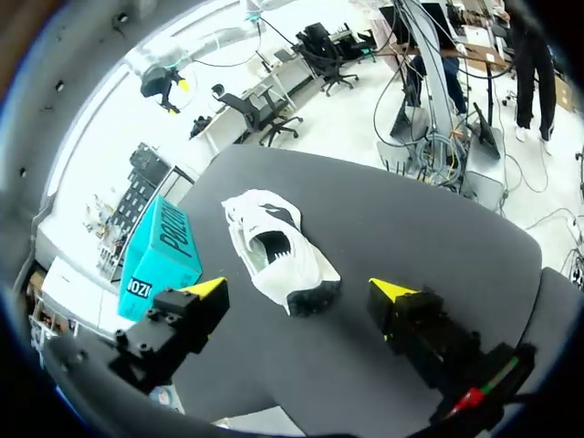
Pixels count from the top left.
Question: Which of the surface at x=400, y=252 and the surface at x=224, y=132 is at the front, depth-wise?
a: the surface at x=400, y=252
b: the surface at x=224, y=132
Answer: a

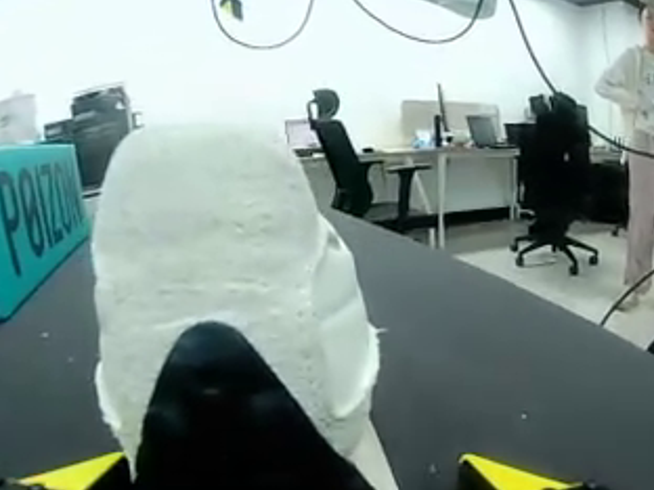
Question: Which of the surface at x=460, y=95 and the surface at x=118, y=120 is at the front, depth-wise?
a: the surface at x=460, y=95
b: the surface at x=118, y=120
Answer: b

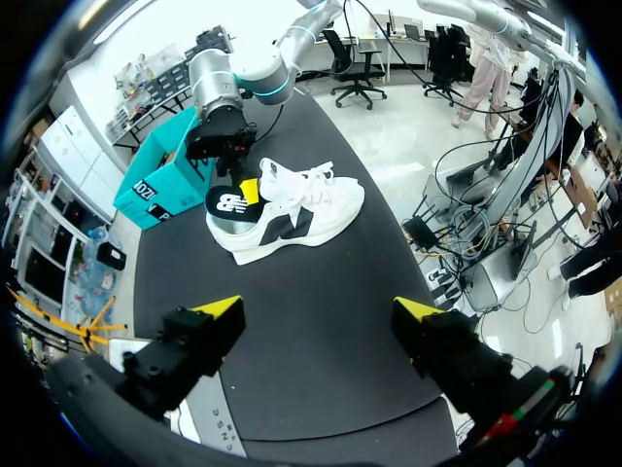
Question: Which of the surface at x=343, y=209 and the surface at x=315, y=113 is at the front, depth-wise?
a: the surface at x=315, y=113
b: the surface at x=343, y=209
Answer: b

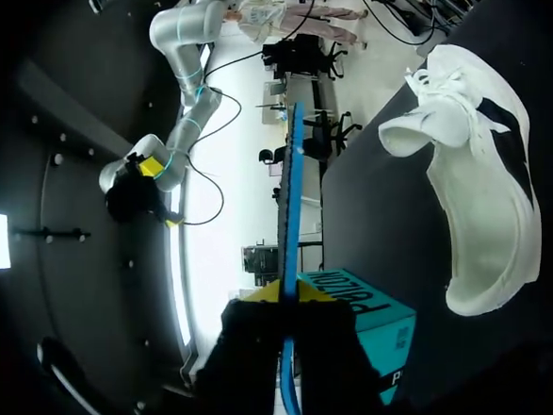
Question: Which of the surface at x=351, y=273 and the surface at x=240, y=259 is at the front, depth-wise?
a: the surface at x=351, y=273
b: the surface at x=240, y=259
Answer: a

